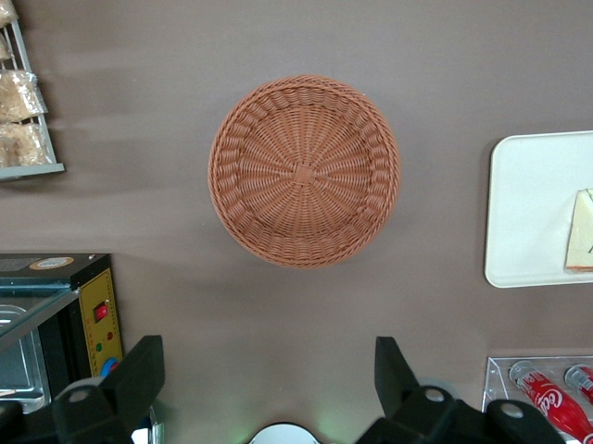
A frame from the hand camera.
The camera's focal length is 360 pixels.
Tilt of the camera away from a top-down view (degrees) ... 13
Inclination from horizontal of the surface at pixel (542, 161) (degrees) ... 0
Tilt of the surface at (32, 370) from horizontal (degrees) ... 14
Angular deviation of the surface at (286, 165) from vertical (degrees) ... 88
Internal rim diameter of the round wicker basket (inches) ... 10.8
